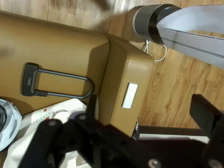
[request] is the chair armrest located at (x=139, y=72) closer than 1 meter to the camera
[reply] Yes
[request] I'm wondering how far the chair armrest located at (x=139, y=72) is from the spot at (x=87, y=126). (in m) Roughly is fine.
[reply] 0.47
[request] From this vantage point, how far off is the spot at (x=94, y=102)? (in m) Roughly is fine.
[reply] 0.14
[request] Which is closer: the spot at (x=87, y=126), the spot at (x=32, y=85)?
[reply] spot at (x=87, y=126)
